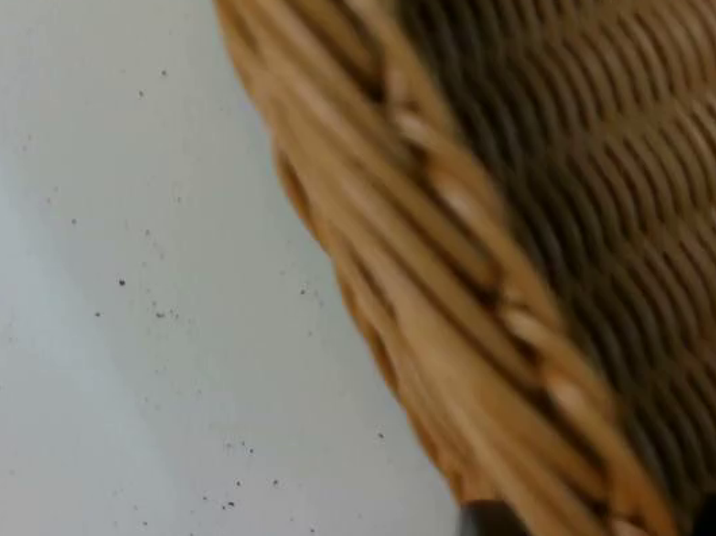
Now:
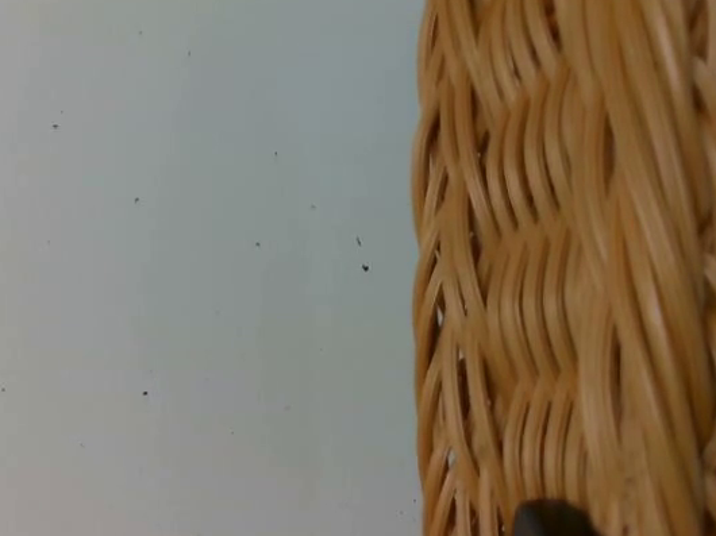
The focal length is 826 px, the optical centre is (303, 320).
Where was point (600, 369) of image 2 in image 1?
moved
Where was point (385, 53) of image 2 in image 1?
out of view
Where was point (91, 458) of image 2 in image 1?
out of view
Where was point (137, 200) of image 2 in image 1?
out of view
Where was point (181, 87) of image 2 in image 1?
out of view
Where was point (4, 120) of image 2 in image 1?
out of view
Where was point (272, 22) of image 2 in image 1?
out of view
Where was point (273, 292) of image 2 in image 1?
out of view
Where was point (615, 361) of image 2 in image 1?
moved
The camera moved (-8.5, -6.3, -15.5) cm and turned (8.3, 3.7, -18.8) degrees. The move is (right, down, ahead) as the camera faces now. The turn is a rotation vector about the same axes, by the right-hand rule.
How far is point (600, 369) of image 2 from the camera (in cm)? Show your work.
Match in image 1: it moved, so can't triangulate
Estimated depth ≈ 10.1 cm
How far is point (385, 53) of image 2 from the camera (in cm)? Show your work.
Match in image 1: out of view, so can't triangulate
Estimated depth ≈ 33.4 cm
